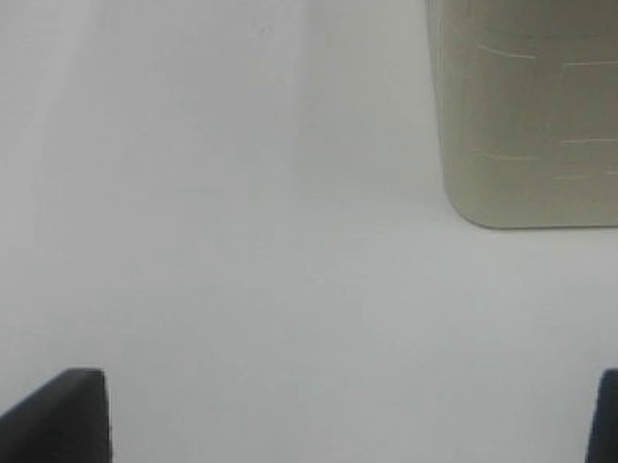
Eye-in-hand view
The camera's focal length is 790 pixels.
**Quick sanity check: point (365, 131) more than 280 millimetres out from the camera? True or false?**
True.

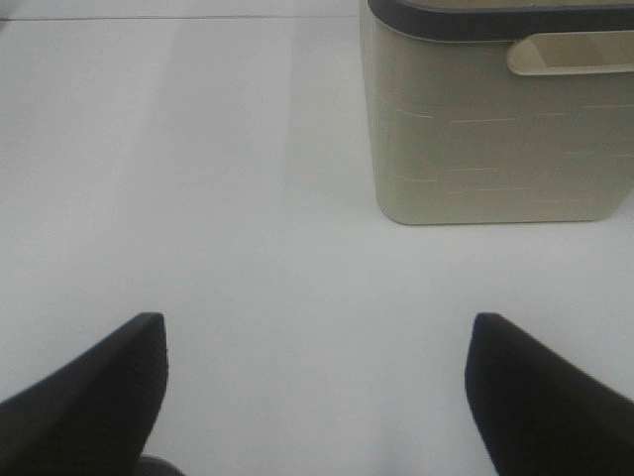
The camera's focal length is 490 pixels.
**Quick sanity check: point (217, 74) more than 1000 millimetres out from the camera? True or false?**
False.

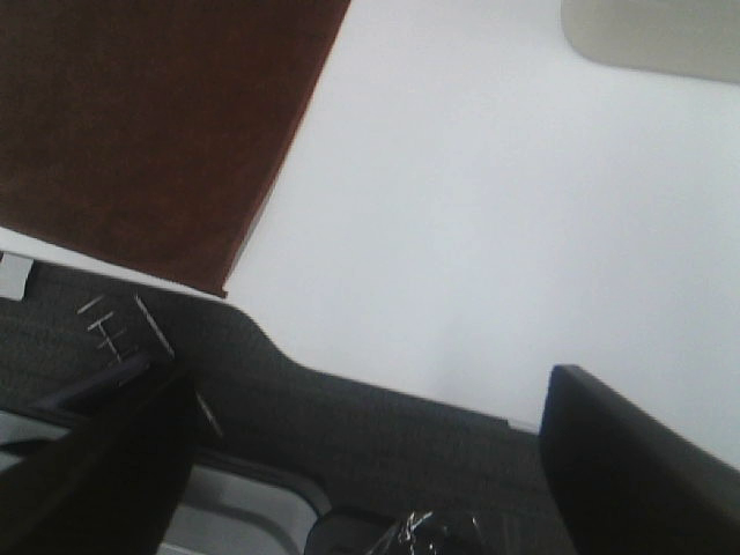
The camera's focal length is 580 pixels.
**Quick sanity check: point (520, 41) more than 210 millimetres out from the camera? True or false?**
True.

